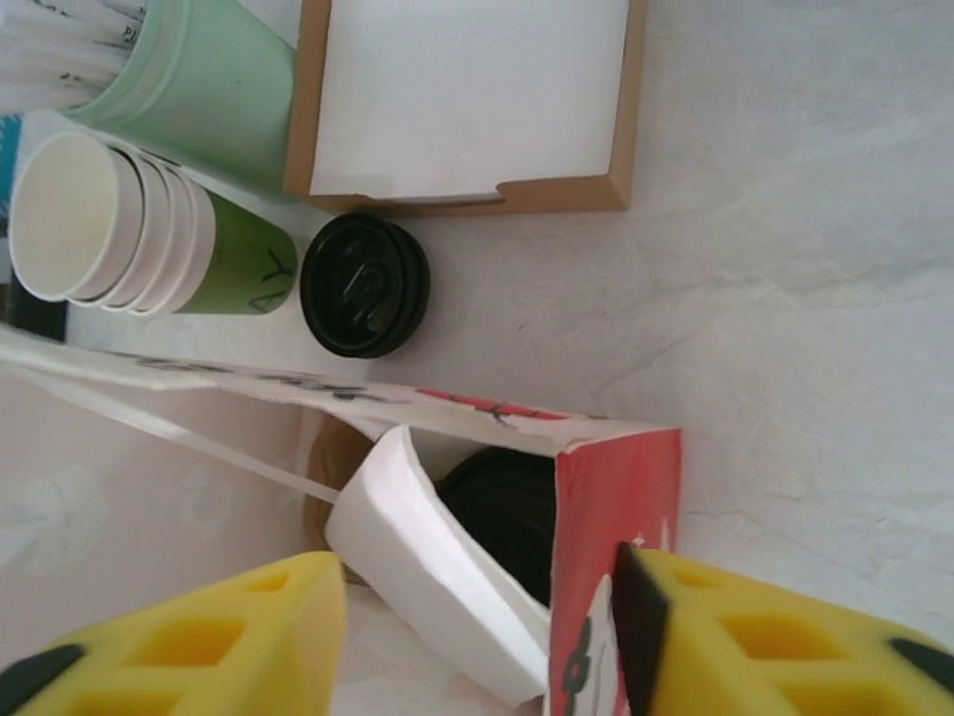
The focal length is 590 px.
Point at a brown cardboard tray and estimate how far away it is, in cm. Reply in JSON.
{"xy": [470, 105], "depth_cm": 32.7}
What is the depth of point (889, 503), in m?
0.28
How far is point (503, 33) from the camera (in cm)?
32.5
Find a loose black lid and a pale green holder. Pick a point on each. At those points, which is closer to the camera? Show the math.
Loose black lid: at (364, 284), depth ≈ 38.0 cm
Pale green holder: at (194, 75), depth ≈ 31.1 cm
Compare the depths: 31.1 < 38.0
Closer: pale green holder
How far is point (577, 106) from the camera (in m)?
0.30
